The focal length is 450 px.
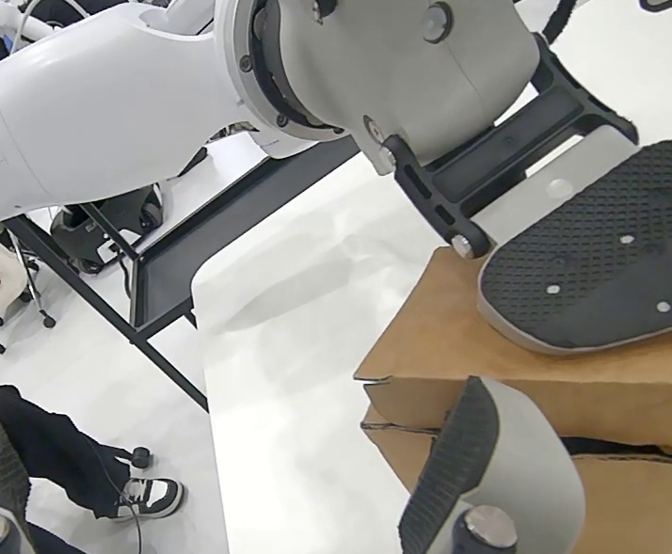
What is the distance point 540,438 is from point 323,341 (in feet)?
0.691

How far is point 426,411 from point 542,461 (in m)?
0.058

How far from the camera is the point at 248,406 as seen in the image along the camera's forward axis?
0.276 metres

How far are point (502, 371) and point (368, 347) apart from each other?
0.154 meters

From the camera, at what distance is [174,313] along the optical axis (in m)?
0.726

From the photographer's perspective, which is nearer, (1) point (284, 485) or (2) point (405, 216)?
(1) point (284, 485)

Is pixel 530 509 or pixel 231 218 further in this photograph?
pixel 231 218

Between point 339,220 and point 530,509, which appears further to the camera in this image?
point 339,220

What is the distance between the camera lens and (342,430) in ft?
0.786

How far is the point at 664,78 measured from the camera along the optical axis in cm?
33.3

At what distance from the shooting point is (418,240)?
12.77 inches

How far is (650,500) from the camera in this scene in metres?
0.122

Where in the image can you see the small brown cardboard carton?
[596,390]

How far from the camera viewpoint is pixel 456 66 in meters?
0.166

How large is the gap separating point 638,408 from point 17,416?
2.932 ft

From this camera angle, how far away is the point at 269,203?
0.847 m

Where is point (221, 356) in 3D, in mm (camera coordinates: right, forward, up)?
(-83, 318, -60)

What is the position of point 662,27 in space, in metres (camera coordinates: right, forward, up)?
(0.227, 0.373, 0.173)
